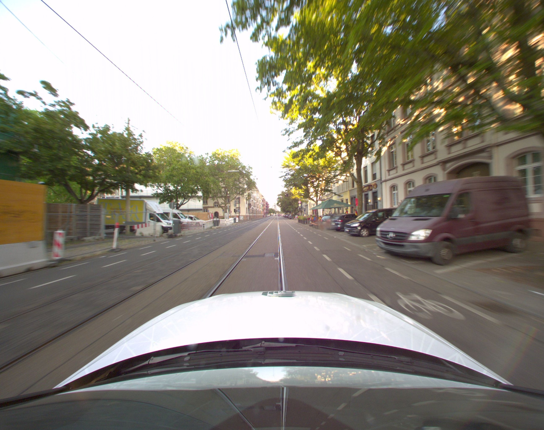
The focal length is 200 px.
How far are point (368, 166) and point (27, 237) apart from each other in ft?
85.5

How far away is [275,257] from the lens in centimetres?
738

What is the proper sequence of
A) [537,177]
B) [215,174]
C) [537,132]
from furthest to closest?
[215,174]
[537,177]
[537,132]

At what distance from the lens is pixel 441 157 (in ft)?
42.6

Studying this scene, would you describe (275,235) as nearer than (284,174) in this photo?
Yes

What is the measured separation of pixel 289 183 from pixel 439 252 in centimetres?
2691

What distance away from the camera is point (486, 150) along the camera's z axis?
394 inches

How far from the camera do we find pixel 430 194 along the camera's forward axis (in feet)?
21.9

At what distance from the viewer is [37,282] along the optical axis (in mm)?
5577

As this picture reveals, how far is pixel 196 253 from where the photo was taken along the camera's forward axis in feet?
28.9

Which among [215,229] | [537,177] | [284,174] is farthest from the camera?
[284,174]

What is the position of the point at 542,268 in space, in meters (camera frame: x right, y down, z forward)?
(5.90, 1.20, 4.50)

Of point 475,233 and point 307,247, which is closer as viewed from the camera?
point 475,233

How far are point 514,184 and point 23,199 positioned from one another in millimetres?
16743

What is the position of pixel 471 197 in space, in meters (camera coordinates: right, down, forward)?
(6.07, -0.50, 6.32)

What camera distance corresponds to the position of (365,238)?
12022 mm

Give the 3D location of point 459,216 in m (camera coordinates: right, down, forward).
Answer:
(5.22, 0.09, 5.77)

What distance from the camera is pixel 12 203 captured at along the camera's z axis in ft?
21.6

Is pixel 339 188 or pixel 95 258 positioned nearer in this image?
pixel 95 258

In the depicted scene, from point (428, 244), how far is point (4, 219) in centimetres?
1297

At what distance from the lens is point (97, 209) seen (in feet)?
46.9

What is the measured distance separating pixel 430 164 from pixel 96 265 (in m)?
19.1

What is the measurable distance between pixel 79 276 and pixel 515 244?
45.0 ft
